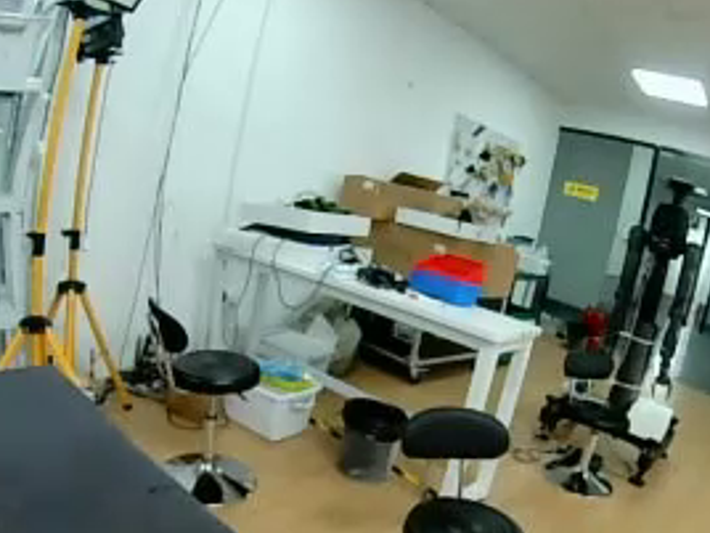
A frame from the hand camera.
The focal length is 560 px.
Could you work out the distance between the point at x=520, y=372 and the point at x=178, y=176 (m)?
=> Best guess: 1.86 m.
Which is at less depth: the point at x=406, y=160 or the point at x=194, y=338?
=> That's the point at x=194, y=338.
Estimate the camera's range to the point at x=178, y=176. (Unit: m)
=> Its depth is about 2.70 m.
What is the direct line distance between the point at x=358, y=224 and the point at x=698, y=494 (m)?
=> ~2.33 m
